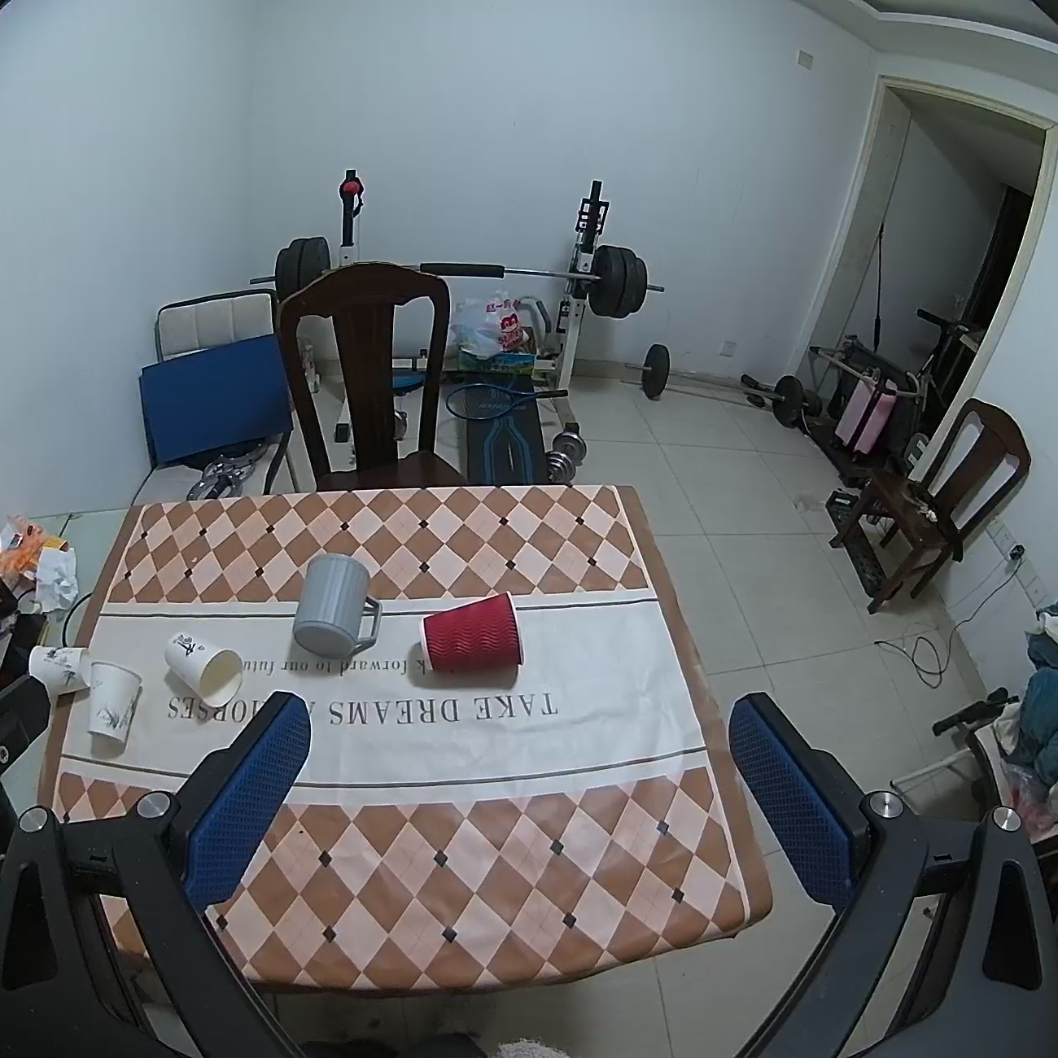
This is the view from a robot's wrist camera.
The breadth of the red ribbed paper cup @ [471, 637] is about 7.4 centimeters.
Of the white paper cup @ [213, 670] and the checkered cloth @ [480, 894], the one nearer the lens is the checkered cloth.
The estimated depth of the grey mug @ [330, 608] from the camera is 53.6 centimeters.
The overall length of the red ribbed paper cup @ [471, 637] works out to 10.4 centimeters.
